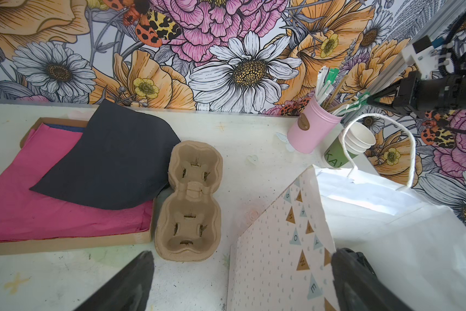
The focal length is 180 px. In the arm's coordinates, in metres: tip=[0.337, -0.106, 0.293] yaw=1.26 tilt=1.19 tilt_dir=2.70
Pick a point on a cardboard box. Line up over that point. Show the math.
Cardboard box: pixel (64, 243)
Spot straight below the gripper: (187, 306)
Gap right in the image: about -0.188 m
Gap up in the image: about 0.063 m
Image right, in the arm's axes = (cos(yaw), sin(yaw)) = (cos(1.26), sin(1.26)) = (0.306, 0.952)
Image up, in the arm's axes = (-sin(yaw), cos(yaw)) = (-0.952, 0.306)
Move = gap right * image right + gap up * image up = -0.188 * (0.306, 0.952) + 0.063 * (-0.952, 0.306) = (-0.118, -0.160) m
Target = tip + move = (0.337, -0.106) + (-0.118, -0.160) = (0.219, -0.266) m
Length of the move = sqrt((-0.118)^2 + (-0.160)^2) = 0.199 m
Lined up already (within 0.02 m)? 0.199 >= 0.02, so no
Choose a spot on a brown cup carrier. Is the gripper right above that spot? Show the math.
Brown cup carrier: pixel (187, 236)
Spot straight below the gripper: (187, 306)
Gap right in the image: about -0.020 m
Gap up in the image: about 0.094 m
Image right, in the arm's axes = (cos(yaw), sin(yaw)) = (cos(1.26), sin(1.26)) = (0.306, 0.952)
Image up, in the arm's axes = (-sin(yaw), cos(yaw)) = (-0.952, 0.306)
Move = gap right * image right + gap up * image up = -0.020 * (0.306, 0.952) + 0.094 * (-0.952, 0.306) = (-0.096, 0.010) m
Target = tip + move = (0.337, -0.106) + (-0.096, 0.010) = (0.241, -0.096) m
Length of the move = sqrt((-0.096)^2 + 0.010^2) = 0.097 m
Lined up (within 0.02 m)? 0.097 >= 0.02, so no
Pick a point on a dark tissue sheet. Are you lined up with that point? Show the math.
Dark tissue sheet: pixel (111, 174)
Spot straight below the gripper: (187, 306)
Gap right in the image: about -0.170 m
Gap up in the image: about 0.172 m
Image right, in the arm's axes = (cos(yaw), sin(yaw)) = (cos(1.26), sin(1.26)) = (0.306, 0.952)
Image up, in the arm's axes = (-sin(yaw), cos(yaw)) = (-0.952, 0.306)
Move = gap right * image right + gap up * image up = -0.170 * (0.306, 0.952) + 0.172 * (-0.952, 0.306) = (-0.216, -0.109) m
Target = tip + move = (0.337, -0.106) + (-0.216, -0.109) = (0.121, -0.215) m
Length of the move = sqrt((-0.216)^2 + (-0.109)^2) = 0.242 m
Lined up (within 0.02 m)? 0.242 >= 0.02, so no
